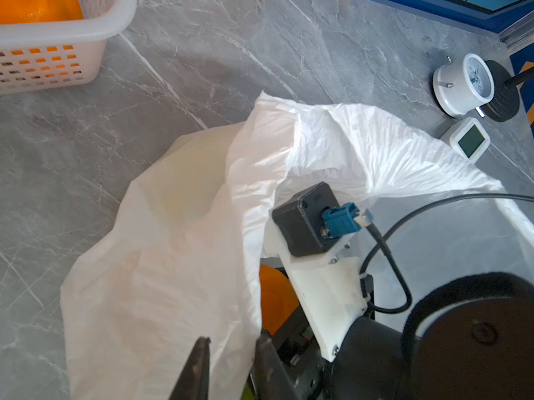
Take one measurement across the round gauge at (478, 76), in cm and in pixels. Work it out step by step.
Actual size ≈ 6.5 cm
Opposite edges: (471, 57), (486, 97)
Size in the image = √((486 - 471)² + (97 - 57)²) = 43 px
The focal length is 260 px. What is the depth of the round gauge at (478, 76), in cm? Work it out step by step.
Depth = focal length × actual size / size in the image = 260 × 6.5 / 43 = 39.3 cm
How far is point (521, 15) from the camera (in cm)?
56.2
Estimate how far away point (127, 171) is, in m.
0.260
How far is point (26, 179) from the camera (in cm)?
23.2
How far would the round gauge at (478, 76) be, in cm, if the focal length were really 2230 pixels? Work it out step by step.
Depth = focal length × actual size / size in the image = 2230 × 6.5 / 43 = 337.1 cm
